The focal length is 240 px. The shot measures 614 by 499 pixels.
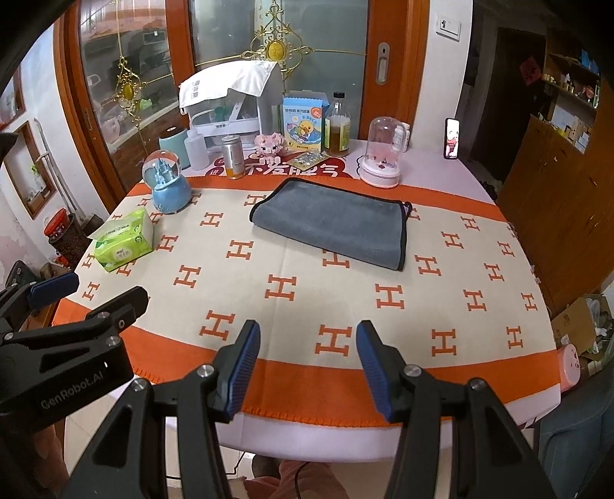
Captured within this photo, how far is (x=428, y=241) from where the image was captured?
0.432 m

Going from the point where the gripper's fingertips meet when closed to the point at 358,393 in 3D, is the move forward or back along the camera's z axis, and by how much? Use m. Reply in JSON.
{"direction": "forward", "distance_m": 0.137}

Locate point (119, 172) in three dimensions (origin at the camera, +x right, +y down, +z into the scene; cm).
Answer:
(-109.2, -52.6, 95.8)

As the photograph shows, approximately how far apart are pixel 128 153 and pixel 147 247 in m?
1.178

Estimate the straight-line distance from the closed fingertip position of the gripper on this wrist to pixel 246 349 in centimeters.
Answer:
4.2

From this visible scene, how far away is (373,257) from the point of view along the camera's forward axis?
1.263 feet

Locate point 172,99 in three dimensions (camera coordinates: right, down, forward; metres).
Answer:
(-1.180, -1.430, 1.424)

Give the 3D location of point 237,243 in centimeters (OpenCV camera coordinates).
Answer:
(-13.2, -3.7, 42.7)

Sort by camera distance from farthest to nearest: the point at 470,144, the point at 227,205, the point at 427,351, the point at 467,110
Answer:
the point at 470,144 → the point at 467,110 → the point at 227,205 → the point at 427,351

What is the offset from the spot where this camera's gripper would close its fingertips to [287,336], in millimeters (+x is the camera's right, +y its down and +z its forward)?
(-29, 65, 189)

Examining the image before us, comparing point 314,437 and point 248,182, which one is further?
point 248,182

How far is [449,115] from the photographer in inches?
24.03

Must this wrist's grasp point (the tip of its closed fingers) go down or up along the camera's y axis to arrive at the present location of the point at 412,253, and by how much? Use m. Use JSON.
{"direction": "up", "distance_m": 0.055}

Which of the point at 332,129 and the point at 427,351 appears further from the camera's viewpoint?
the point at 332,129

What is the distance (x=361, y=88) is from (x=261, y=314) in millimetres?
825

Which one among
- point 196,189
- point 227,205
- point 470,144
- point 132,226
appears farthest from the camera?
point 470,144

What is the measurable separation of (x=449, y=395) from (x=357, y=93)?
0.919 meters

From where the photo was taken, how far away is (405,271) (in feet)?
1.267

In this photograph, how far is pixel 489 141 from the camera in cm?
208.4

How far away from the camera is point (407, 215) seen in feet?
1.538

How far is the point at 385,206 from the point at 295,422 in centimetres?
43.5

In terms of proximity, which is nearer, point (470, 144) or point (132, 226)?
point (132, 226)

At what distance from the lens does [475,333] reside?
306 millimetres

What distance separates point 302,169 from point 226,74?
378mm

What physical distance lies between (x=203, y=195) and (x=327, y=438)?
0.565 metres

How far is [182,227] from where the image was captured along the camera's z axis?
0.459 metres

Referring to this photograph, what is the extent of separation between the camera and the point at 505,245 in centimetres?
42.9
